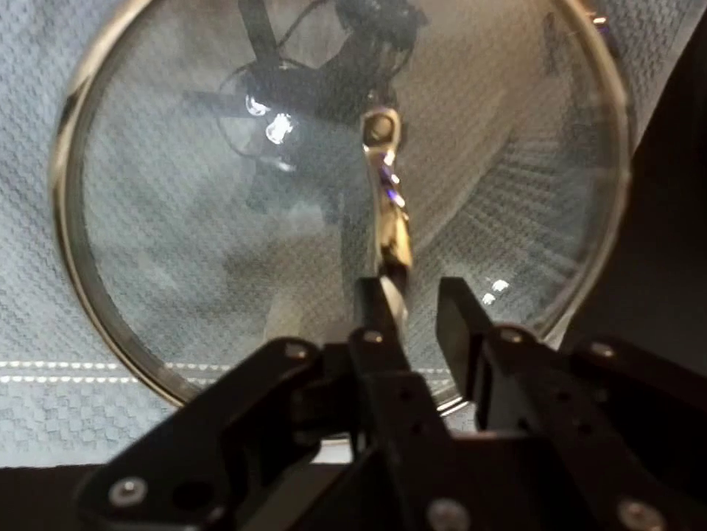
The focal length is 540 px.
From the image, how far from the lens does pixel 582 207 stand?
0.26 meters

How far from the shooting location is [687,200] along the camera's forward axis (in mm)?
290

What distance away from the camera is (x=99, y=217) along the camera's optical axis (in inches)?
8.87

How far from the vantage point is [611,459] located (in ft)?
0.27

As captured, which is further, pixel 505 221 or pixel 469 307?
pixel 505 221

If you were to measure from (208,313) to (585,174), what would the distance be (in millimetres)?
186

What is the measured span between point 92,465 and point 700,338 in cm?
35.3

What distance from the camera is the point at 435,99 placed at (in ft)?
0.77

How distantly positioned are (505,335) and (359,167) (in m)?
0.13

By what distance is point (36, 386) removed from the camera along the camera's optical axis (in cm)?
25.1

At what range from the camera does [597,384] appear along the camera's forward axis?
0.12 metres

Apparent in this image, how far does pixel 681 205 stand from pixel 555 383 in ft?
0.77

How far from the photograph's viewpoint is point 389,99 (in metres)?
0.23

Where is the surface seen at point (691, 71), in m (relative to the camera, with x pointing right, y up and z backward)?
(0.155, 0.089, -0.261)

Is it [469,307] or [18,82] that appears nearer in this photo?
[469,307]

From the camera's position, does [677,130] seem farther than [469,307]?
Yes

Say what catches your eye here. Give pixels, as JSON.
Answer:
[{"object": "arched metal handle", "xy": [388, 189]}]

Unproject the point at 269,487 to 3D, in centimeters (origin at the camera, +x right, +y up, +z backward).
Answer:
(-1.7, -4.6, -11.1)
